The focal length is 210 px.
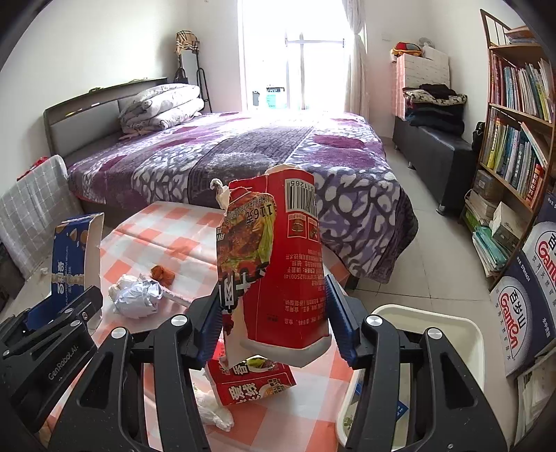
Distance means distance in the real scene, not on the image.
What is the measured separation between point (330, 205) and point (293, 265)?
1.257 ft

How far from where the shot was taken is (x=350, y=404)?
0.174m

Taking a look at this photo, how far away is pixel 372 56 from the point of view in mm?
1553

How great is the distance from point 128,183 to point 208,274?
58.4 centimetres

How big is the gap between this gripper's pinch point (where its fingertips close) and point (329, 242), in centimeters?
37.1

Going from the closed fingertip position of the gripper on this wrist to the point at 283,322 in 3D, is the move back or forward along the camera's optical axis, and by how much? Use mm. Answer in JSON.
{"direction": "back", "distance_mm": 47}

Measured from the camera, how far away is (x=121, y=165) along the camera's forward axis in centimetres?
69.5

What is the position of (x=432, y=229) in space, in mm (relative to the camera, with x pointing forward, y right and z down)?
(842, 745, 13)

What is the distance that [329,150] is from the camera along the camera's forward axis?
58.6cm

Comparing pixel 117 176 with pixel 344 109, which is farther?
pixel 344 109

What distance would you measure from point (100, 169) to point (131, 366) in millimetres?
1121

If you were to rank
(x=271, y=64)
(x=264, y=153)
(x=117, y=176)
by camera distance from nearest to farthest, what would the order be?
(x=264, y=153)
(x=117, y=176)
(x=271, y=64)

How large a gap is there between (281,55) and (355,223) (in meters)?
2.558

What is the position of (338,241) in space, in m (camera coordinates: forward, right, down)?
(0.466, 0.135, 0.032)

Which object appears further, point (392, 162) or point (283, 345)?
point (392, 162)

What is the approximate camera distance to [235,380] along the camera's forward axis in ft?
0.572

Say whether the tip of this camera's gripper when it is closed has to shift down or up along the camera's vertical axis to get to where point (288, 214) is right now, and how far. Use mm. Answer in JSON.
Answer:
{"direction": "up", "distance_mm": 42}

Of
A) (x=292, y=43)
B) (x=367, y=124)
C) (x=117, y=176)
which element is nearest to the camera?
(x=117, y=176)

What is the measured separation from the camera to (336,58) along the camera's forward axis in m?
1.784

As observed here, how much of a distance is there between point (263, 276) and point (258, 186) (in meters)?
0.042

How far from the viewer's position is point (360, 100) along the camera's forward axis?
1835mm

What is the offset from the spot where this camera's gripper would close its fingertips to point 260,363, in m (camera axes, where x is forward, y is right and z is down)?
(0.048, -0.019, 0.096)

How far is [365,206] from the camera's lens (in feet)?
1.387

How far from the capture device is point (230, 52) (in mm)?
1913

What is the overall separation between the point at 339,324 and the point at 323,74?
262.9 centimetres

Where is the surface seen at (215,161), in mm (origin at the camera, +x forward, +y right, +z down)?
(558, -173, -182)

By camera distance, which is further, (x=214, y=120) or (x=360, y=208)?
(x=214, y=120)
